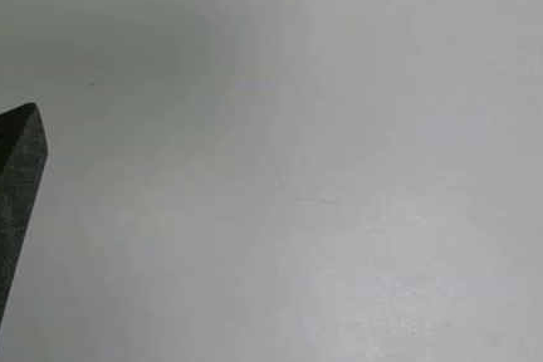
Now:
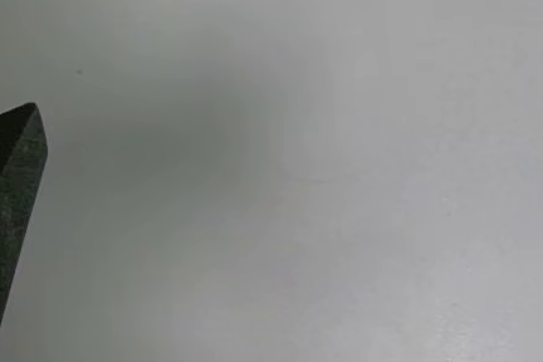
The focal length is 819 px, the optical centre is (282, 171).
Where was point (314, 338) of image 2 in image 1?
[312, 352]
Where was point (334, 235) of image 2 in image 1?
[336, 255]
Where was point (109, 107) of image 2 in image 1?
[121, 123]
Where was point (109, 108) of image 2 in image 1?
[121, 124]
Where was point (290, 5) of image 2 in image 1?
[304, 28]
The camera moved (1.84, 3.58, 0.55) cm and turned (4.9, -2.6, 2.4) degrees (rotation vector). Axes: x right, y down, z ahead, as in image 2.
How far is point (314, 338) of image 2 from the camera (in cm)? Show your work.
In image 1: (312, 352)
Lens distortion: small
Without the rotation = (312, 352) rotated by (-4.9, 2.6, -2.4) degrees = (360, 425)
Disparity in y = 425 − 338 = 87 px
Pixels from centre = 425 − 171 = 254 px
Depth = (focal length × move down − pixels from centre × move ahead) / disparity = (819 × 3.58 − 254 × 0.55) / 87 = (2932.02 − 139.7) / 87 = 2792.32 / 87 = 32.1 cm
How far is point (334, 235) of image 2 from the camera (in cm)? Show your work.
In image 1: (336, 255)
Lens distortion: small
Without the rotation = (336, 255) rotated by (-4.9, 2.6, -2.4) degrees = (379, 324)
Disparity in y = 324 − 235 = 89 px
Pixels from centre = 324 − 171 = 153 px
Depth = (focal length × move down − pixels from centre × move ahead) / disparity = (819 × 3.58 − 153 × 0.55) / 89 = (2932.02 − 84.15) / 89 = 2847.87 / 89 = 32.0 cm
